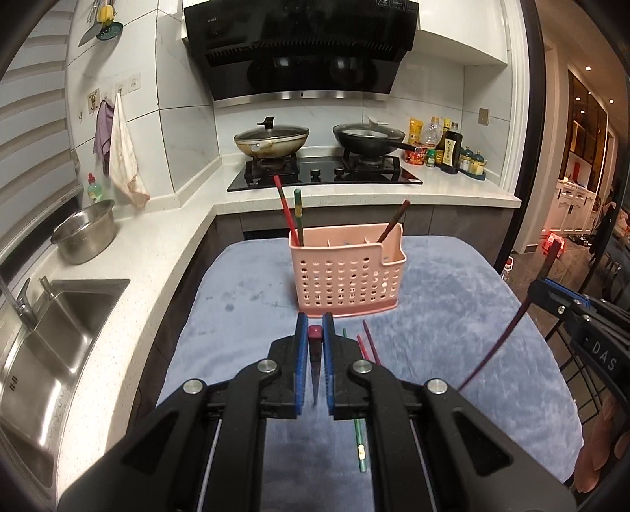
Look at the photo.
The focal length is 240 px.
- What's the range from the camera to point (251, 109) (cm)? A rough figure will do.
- Roughly 107 cm
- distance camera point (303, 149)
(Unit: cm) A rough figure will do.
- Roughly 121 cm
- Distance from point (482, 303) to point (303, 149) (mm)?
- Roughly 1118 mm
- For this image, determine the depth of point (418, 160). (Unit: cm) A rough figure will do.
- Roughly 112 cm
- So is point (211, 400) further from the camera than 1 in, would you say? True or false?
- True
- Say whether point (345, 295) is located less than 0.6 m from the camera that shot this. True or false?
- True
